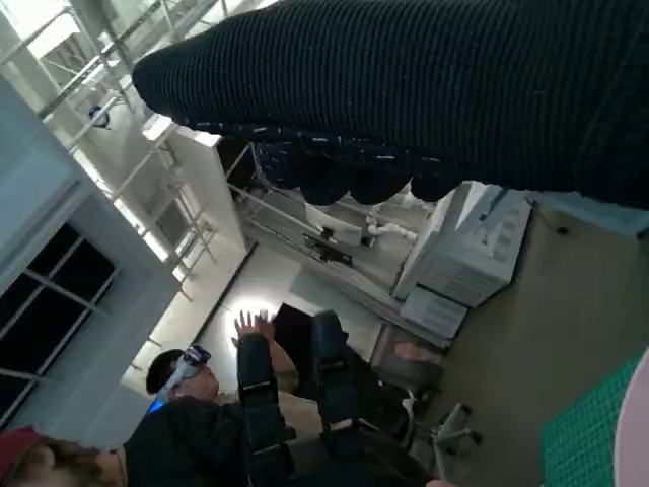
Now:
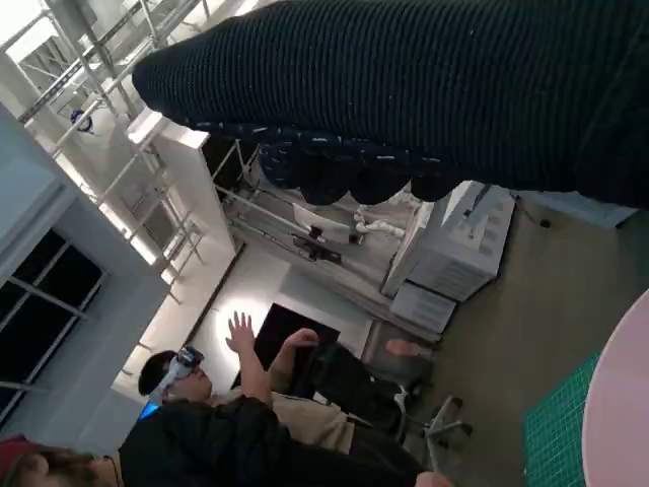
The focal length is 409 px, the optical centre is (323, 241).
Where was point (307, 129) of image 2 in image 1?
on the gripper
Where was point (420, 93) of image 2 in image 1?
on the gripper
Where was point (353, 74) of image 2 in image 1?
moved
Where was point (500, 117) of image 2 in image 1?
on the gripper
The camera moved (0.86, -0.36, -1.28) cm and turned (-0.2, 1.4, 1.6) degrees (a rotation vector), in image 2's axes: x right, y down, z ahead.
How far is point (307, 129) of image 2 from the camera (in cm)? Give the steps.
In image 1: it moves with the camera, so can't triangulate
Estimated depth ~ 8.6 cm
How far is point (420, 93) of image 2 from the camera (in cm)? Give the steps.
In image 1: it moves with the camera, so can't triangulate
Estimated depth ~ 7.5 cm
